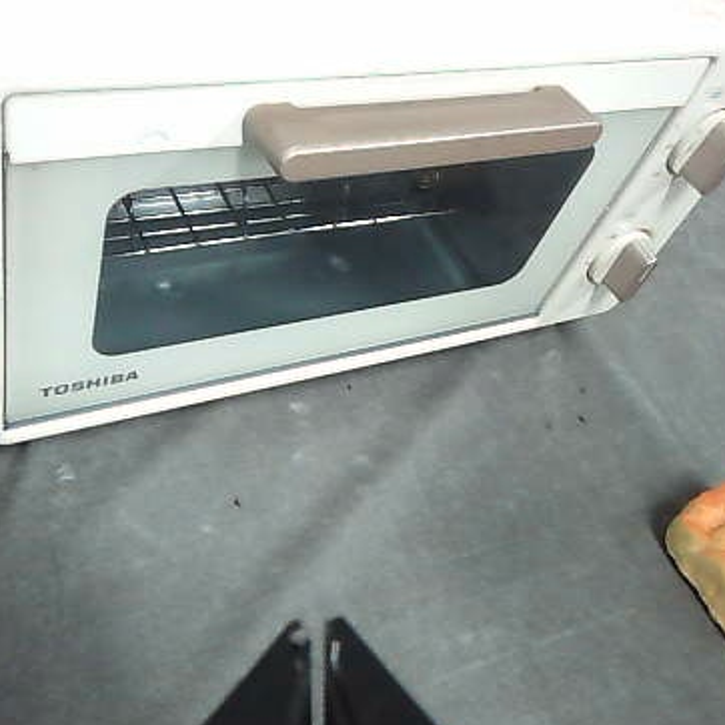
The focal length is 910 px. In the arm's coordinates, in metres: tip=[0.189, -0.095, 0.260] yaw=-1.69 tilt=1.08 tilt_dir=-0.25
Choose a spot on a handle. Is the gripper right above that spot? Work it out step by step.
Handle: pixel (391, 137)
Where the gripper would land: below the picture
Offset right in the picture ≈ 0.035 m
Offset up in the picture ≈ 0.198 m
Picture right, in the arm's axes = (cos(yaw), sin(yaw)) = (cos(-1.69), sin(-1.69)) = (-0.119, -0.993)
Picture up, in the arm's axes = (-sin(yaw), cos(yaw)) = (0.993, -0.119)
Move = offset right · picture right + offset up · picture up = 0.035 · (-0.119, -0.993) + 0.198 · (0.993, -0.119) = (0.192, -0.058) m
Target = tip + move = (0.189, -0.095) + (0.192, -0.058) = (0.381, -0.153) m
Distance to move = √(0.192² + (-0.058)²) = 0.201 m
Lined up (within 0.02 m)? 0.201 ≥ 0.02, so no
